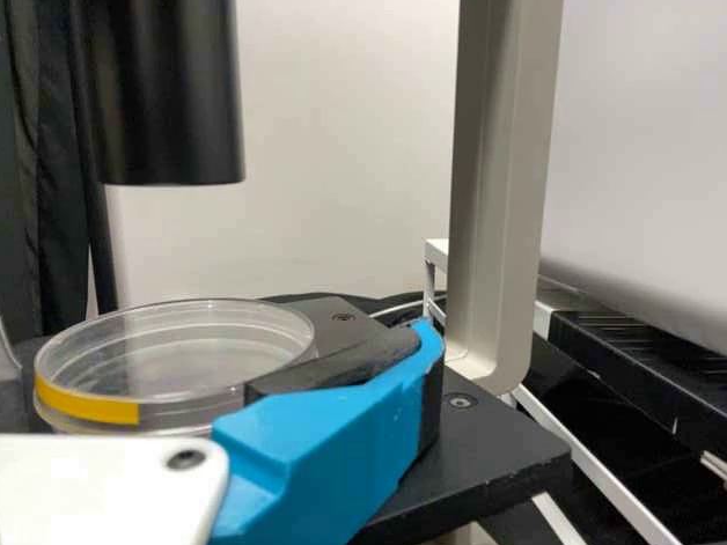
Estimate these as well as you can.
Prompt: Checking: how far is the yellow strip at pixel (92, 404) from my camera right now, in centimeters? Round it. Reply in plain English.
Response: Relative to the camera, the yellow strip at pixel (92, 404) sits at a depth of 14 centimeters.

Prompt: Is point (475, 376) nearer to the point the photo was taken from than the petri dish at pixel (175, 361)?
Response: nope

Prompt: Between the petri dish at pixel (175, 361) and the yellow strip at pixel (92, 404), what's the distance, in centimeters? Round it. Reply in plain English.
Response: In the real scene, the petri dish at pixel (175, 361) and the yellow strip at pixel (92, 404) are separated by 3 centimeters, point to point.

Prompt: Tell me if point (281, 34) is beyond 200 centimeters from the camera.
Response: nope

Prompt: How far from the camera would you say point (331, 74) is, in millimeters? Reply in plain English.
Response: The range from the camera to point (331, 74) is 1027 millimeters.

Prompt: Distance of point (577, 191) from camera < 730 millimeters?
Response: yep

